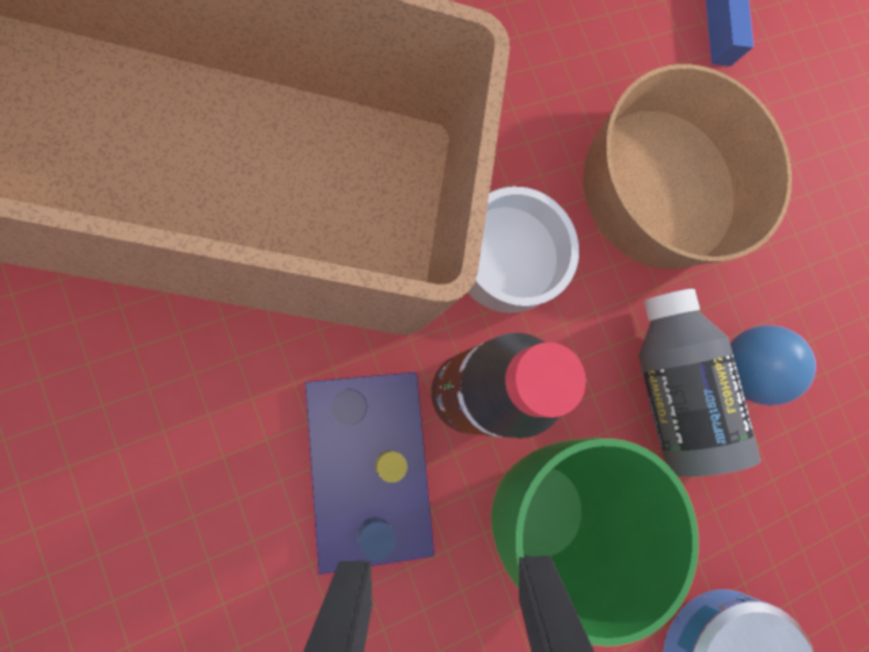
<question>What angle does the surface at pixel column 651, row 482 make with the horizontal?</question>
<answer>86°</answer>
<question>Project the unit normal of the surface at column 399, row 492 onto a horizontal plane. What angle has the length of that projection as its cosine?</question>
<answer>90°</answer>
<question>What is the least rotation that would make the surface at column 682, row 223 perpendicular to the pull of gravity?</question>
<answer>0°</answer>
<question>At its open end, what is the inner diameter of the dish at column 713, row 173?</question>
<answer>12 centimetres</answer>
